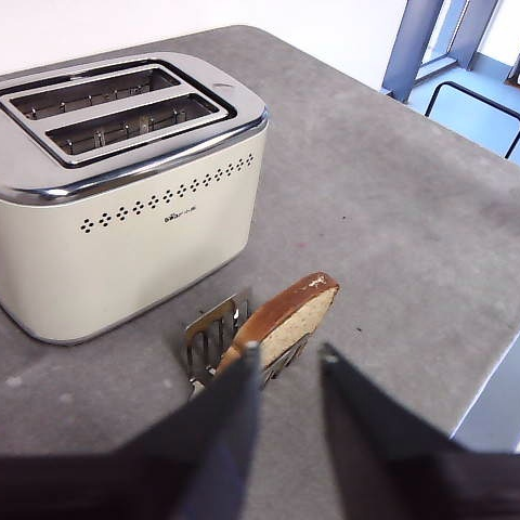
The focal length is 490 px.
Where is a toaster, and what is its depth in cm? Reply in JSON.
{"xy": [98, 217], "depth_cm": 34.9}
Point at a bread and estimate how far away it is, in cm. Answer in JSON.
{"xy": [289, 313], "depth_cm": 33.6}
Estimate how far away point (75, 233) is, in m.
0.346
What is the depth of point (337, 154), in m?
0.769
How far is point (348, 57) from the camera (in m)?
1.520
